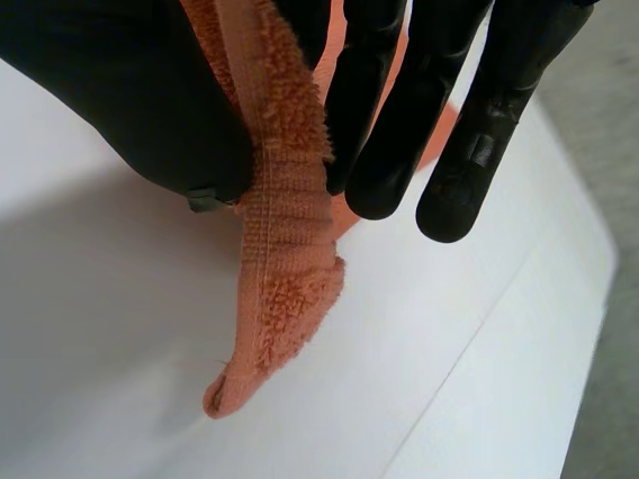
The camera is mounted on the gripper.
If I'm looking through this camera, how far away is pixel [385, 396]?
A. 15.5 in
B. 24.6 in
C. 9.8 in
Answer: C.
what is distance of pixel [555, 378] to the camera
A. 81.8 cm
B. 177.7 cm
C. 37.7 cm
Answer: C.
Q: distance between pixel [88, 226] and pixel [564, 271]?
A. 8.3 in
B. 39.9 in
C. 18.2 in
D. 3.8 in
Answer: C.
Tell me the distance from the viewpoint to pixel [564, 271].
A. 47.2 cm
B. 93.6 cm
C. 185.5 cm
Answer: A.
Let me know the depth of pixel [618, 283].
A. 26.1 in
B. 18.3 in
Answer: A.
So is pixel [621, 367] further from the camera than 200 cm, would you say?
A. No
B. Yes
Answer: A.
